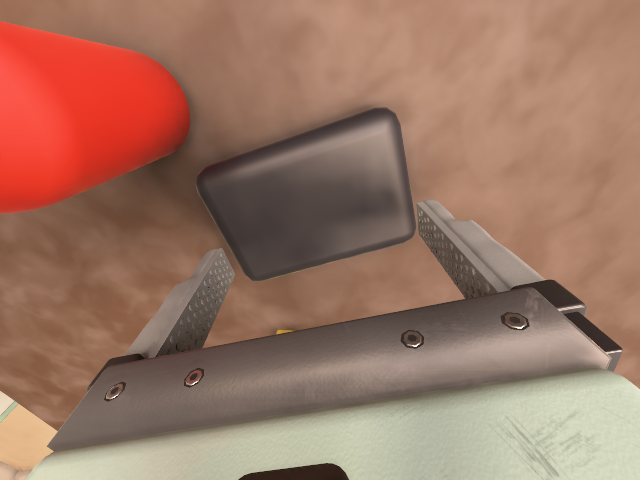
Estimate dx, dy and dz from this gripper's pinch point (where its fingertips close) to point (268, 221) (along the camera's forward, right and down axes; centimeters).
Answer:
(1.6, -3.2, -1.2)

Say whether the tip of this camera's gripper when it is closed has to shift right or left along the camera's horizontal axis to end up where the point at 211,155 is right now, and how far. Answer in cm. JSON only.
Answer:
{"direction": "left", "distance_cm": 7.0}

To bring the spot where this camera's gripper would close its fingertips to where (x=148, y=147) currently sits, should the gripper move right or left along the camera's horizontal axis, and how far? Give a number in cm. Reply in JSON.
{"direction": "left", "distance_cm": 8.0}

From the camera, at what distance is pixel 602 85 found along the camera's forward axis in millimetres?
155

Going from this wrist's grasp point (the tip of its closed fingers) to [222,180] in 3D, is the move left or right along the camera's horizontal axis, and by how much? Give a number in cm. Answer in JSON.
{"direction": "left", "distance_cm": 5.7}

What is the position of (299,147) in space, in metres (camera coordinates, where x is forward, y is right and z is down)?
(0.149, -0.011, -0.052)

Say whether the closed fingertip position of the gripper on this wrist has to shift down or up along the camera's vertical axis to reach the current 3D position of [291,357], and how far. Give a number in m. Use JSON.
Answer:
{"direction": "down", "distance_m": 0.026}

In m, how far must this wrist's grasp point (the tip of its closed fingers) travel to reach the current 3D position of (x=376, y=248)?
0.048

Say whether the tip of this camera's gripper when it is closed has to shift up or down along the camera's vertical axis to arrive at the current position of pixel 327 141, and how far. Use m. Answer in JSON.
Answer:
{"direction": "up", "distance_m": 0.055}

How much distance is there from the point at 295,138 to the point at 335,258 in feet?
0.268

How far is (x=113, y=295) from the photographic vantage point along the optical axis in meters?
0.229

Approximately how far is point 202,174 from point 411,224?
134mm

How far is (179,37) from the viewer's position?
14.2 cm

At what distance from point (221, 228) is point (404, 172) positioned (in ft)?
0.392

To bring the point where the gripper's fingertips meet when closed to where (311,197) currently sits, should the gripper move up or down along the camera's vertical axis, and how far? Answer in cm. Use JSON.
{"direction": "up", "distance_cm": 2.6}

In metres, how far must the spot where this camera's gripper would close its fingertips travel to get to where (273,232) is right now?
0.036

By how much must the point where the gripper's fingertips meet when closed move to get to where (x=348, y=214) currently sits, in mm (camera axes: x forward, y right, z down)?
(14, 18, -16)

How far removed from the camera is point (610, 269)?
0.722 ft

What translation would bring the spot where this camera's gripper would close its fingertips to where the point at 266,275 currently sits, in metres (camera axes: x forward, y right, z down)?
(0.037, -0.038, 0.025)

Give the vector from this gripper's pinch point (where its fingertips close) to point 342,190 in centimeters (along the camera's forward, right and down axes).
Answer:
(0.6, 1.4, -3.0)
